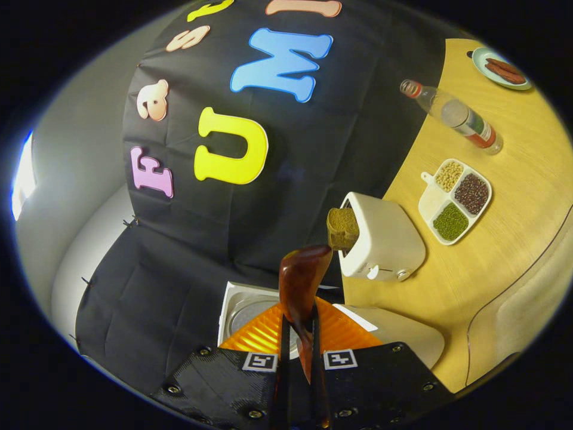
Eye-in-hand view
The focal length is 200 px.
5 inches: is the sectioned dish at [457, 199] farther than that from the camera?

Yes

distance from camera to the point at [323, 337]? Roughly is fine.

About 8 centimetres from the camera.

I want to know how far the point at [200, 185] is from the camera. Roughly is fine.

Around 78 centimetres.

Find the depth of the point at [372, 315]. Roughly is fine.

I'd say 30 centimetres.

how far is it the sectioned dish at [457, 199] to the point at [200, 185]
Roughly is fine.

That's roughly 89 centimetres.

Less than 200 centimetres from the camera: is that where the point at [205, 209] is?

Yes

